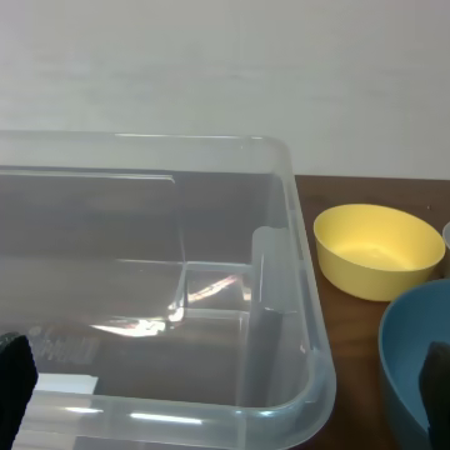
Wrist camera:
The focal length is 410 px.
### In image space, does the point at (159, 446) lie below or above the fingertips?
below

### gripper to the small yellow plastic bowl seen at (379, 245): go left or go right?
right

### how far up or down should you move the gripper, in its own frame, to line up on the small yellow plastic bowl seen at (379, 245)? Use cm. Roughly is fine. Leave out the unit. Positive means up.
-14

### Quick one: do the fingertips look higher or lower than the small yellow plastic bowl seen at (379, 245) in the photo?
lower

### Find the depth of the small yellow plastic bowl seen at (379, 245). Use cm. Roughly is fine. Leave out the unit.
44

